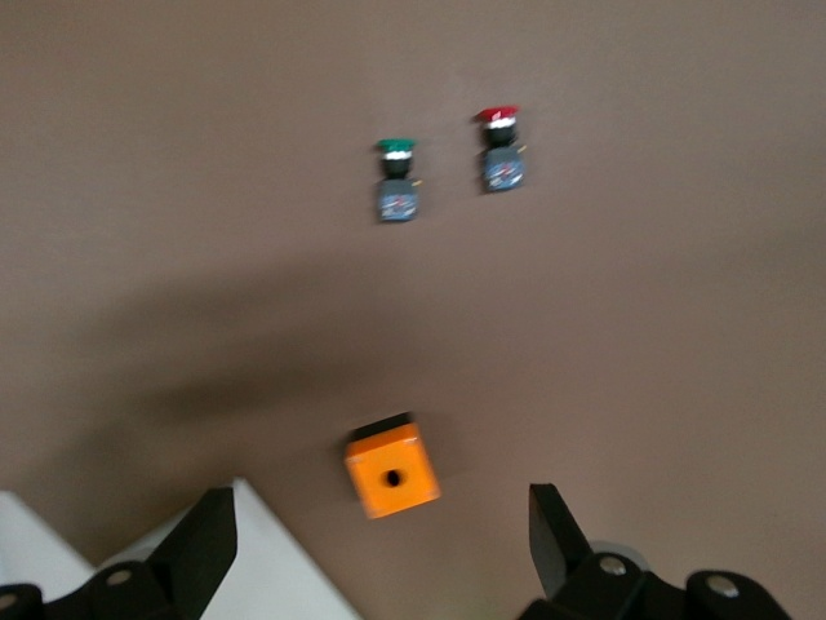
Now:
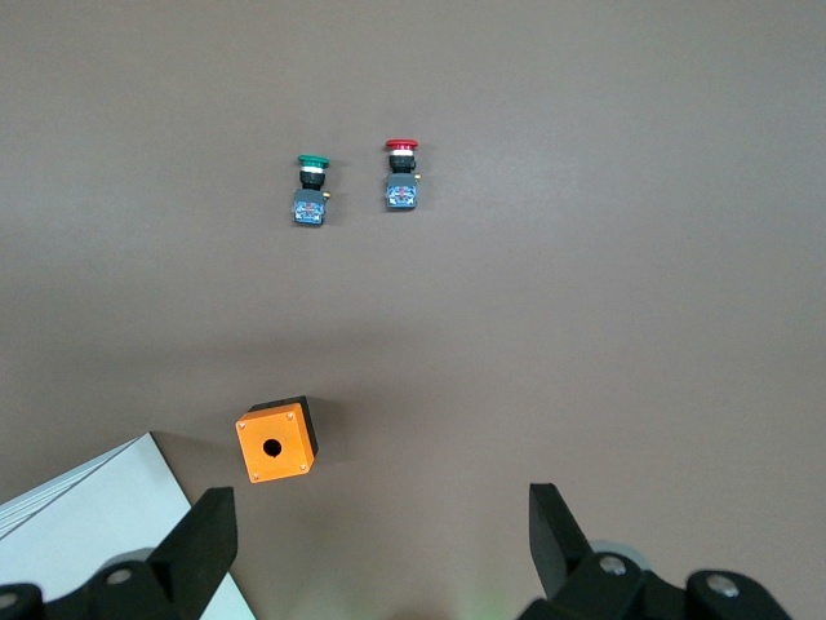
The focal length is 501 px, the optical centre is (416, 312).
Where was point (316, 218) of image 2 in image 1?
[408, 213]
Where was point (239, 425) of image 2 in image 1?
[353, 459]
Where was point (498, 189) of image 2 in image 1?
[611, 153]
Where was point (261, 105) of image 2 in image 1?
[326, 83]
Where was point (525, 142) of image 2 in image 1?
[639, 94]
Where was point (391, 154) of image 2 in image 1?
[488, 127]
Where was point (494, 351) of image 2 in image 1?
[615, 336]
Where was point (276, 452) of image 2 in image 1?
[397, 483]
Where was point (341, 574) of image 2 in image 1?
[465, 589]
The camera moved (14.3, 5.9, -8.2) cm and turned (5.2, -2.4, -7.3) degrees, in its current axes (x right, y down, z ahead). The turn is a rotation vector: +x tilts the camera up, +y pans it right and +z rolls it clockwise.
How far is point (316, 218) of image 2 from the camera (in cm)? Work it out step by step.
In image 1: (408, 213)
Lens distortion: small
Corrected for the turn = (408, 213) rotated by (-5.2, 2.4, 7.3) degrees = (439, 260)
Parallax in x = 439 - 316 = 123 px
Pixels from centre = 439 - 416 = 23 px
Depth = (focal length * move right - pixels from centre * move ahead) / parallax = (501 * 14.3 - 23 * (-8.2)) / 123 = (7164.3 - (-188.6)) / 123 = 7352.9 / 123 = 59.8 cm
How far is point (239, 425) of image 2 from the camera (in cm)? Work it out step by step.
In image 1: (353, 459)
Lens distortion: small
Corrected for the turn = (353, 459) rotated by (-5.2, 2.4, 7.3) degrees = (351, 501)
Parallax in x = 351 - 239 = 112 px
Pixels from centre = 351 - 416 = -65 px
Depth = (focal length * move right - pixels from centre * move ahead) / parallax = (501 * 14.3 - (-65) * (-8.2)) / 112 = (7164.3 - 533) / 112 = 6631.3 / 112 = 59.2 cm
